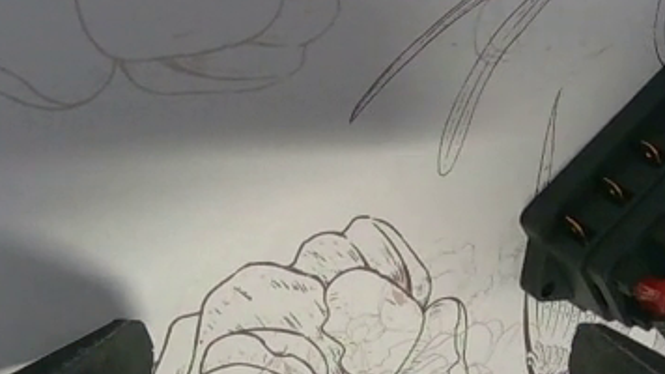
<question>Suppose you drive the end effector forward by 0.5 inches. Would you still come up short of the small red fuse at (660, 296)? Answer in JSON.</question>
<answer>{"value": true}</answer>
<question>Is the small red fuse at (660, 296) on the gripper's line, within 1 inch? Answer in JSON.</question>
<answer>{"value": false}</answer>
